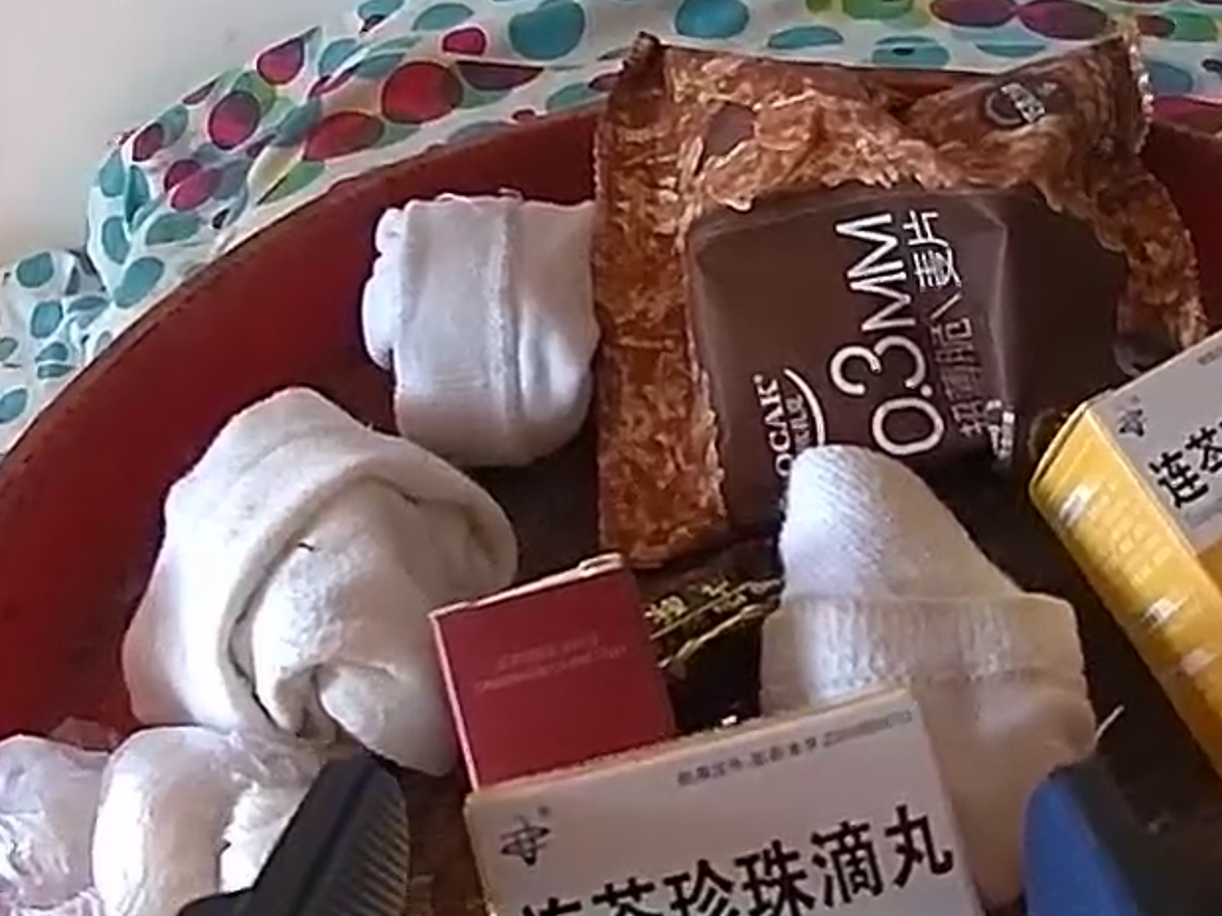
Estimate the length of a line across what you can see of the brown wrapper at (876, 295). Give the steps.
True size: about 12.0 cm
Opposite edges: (599, 302), (1197, 289)
Size in the image = sqrt((1197 - 599)^2 + (302 - 289)^2) = 598 px
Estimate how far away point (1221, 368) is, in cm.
17.6
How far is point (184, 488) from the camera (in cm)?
20.9
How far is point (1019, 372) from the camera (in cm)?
21.0
